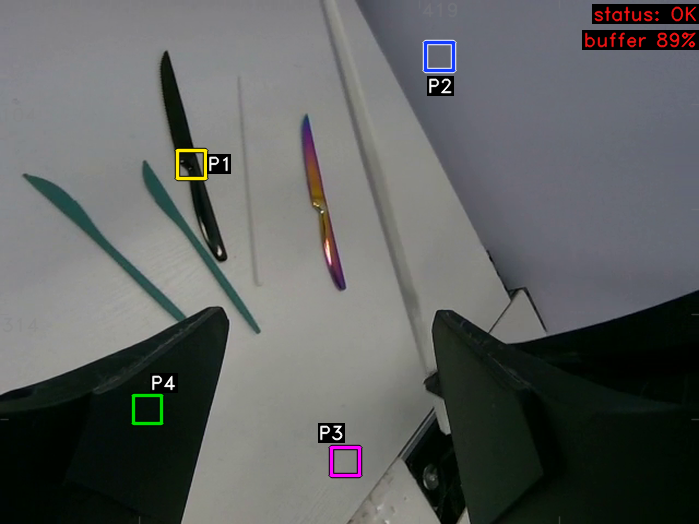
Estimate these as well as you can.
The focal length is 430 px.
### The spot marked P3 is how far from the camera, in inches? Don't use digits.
seventeen inches

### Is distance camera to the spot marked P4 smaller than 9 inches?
yes

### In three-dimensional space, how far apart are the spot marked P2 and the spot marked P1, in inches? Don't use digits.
seventeen inches

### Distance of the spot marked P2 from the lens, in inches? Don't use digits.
twenty-five inches

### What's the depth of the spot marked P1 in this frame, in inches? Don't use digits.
sixteen inches

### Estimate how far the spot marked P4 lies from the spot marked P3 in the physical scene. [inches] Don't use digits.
fifteen inches

